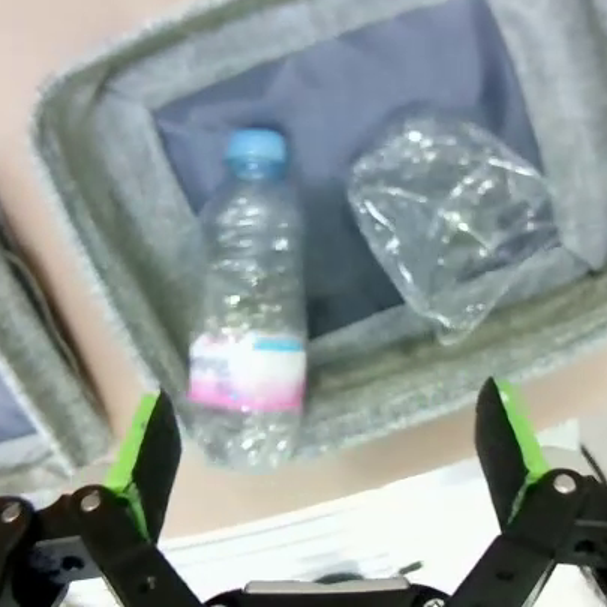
Check whether the small bottle measures more than 7.1cm from side to side. Yes or no?

no

What is the length of the small bottle at its widest or tallest, whichever is longer? A rough figure will do. Reply in plain English.

18cm.

